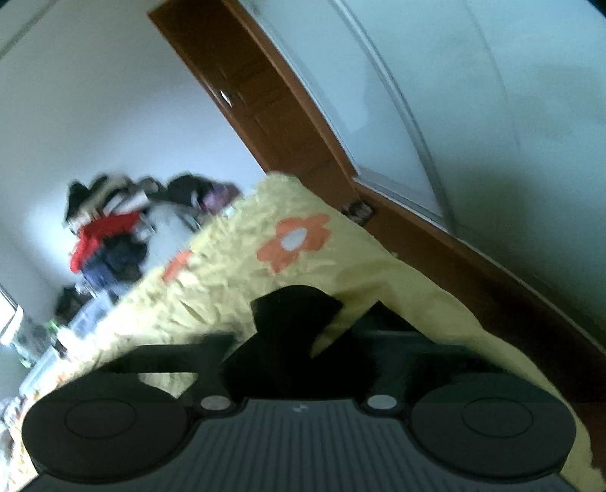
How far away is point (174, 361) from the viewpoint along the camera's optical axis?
0.246ft

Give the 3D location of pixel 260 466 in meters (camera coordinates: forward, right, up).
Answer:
(0.038, -0.007, -0.036)

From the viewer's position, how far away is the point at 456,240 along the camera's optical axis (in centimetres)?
73.8

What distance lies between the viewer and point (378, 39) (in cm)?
43.5

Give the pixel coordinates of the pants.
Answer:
(291,321)

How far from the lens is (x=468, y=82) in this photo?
317 millimetres

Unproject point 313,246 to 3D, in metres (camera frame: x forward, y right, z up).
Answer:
(0.266, 0.012, 0.007)

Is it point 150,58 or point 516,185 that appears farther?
point 150,58

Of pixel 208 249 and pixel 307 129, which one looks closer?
pixel 208 249

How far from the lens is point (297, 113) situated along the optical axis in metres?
2.18

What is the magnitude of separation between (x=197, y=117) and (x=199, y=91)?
237mm

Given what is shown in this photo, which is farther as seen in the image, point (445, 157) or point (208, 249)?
point (445, 157)

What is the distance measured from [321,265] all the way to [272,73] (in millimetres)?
2333

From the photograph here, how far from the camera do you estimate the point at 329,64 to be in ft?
2.45

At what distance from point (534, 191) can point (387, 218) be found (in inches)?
36.00

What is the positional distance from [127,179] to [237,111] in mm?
1121

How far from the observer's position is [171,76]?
1.86m

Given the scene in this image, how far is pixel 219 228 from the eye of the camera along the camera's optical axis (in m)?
0.50
